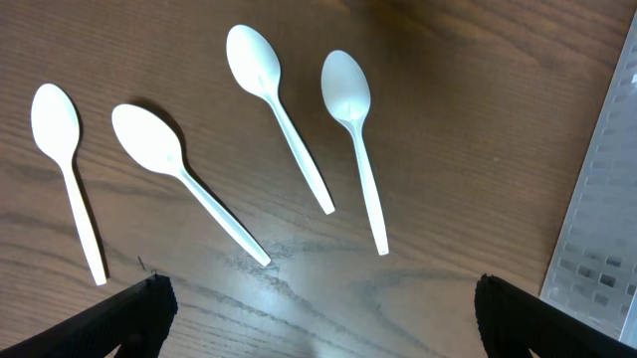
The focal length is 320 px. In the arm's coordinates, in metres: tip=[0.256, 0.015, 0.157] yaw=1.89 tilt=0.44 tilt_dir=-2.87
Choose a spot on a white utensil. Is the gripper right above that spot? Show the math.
White utensil: at (255, 68)
Going straight down, the gripper lands at: (315, 218)
Offset right in the picture ≈ -0.049 m
Offset up in the picture ≈ 0.120 m
Picture right, in the arm's axes = (cos(yaw), sin(yaw)) = (cos(1.89), sin(1.89)) = (-0.314, 0.949)
Picture up, in the arm's axes = (-sin(yaw), cos(yaw)) = (-0.949, -0.314)
Move = offset right × picture right + offset up × picture up = -0.049 × (-0.314, 0.949) + 0.120 × (-0.949, -0.314) = (-0.098, -0.084) m
New position = tip + move = (0.256, 0.015) + (-0.098, -0.084) = (0.158, -0.069) m
Distance to move = √((-0.098)² + (-0.084)²) = 0.129 m
Lined up (within 0.02 m)? 0.129 ≥ 0.02, so no
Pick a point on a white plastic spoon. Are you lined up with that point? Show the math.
White plastic spoon: at (146, 137)
Going straight down, the gripper lands at: (315, 218)
Offset right in the picture ≈ -0.135 m
Offset up in the picture ≈ 0.064 m
Picture right, in the arm's axes = (cos(yaw), sin(yaw)) = (cos(1.89), sin(1.89)) = (-0.314, 0.949)
Picture up, in the arm's axes = (-sin(yaw), cos(yaw)) = (-0.949, -0.314)
Move = offset right × picture right + offset up × picture up = -0.135 × (-0.314, 0.949) + 0.064 × (-0.949, -0.314) = (-0.018, -0.148) m
New position = tip + move = (0.256, 0.015) + (-0.018, -0.148) = (0.238, -0.133) m
Distance to move = √((-0.018)² + (-0.148)²) = 0.149 m
Lined up (within 0.02 m)? 0.149 ≥ 0.02, so no
